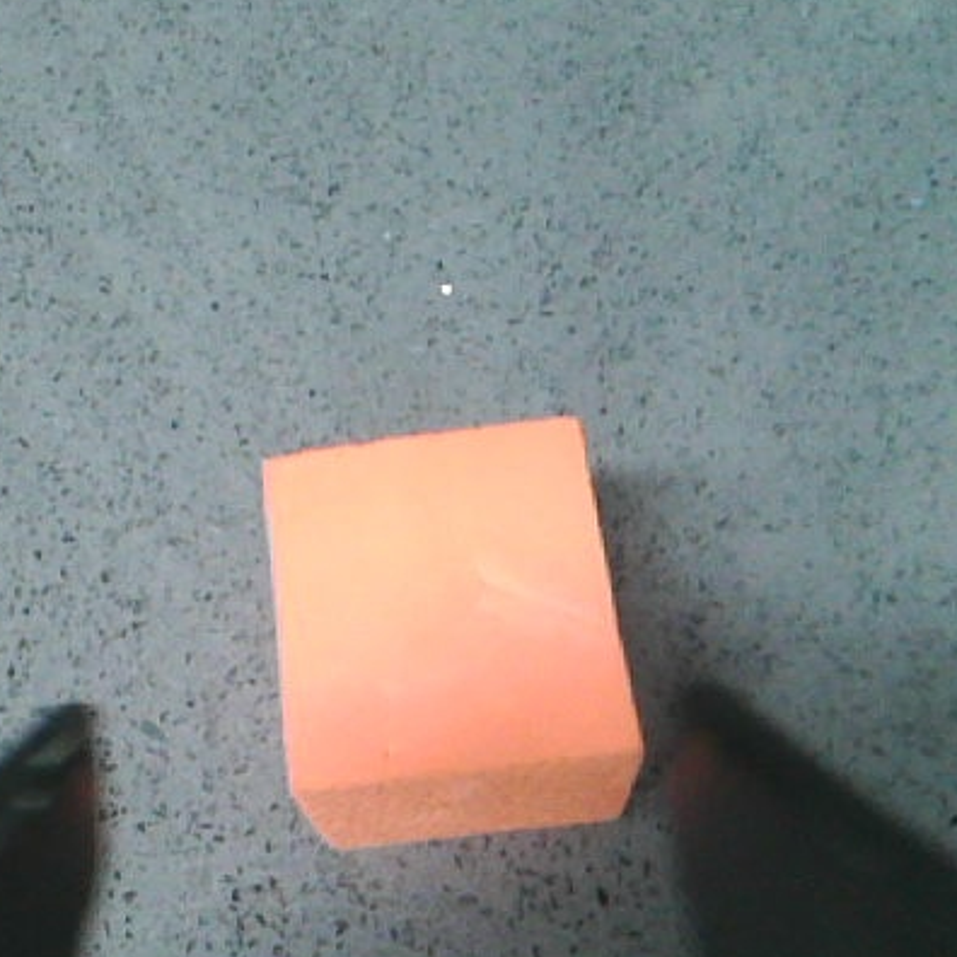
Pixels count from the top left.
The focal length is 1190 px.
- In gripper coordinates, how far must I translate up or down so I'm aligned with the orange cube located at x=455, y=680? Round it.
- 3 centimeters down
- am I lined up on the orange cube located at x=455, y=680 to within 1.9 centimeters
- nope
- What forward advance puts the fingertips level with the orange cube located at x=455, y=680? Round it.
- 8 centimeters
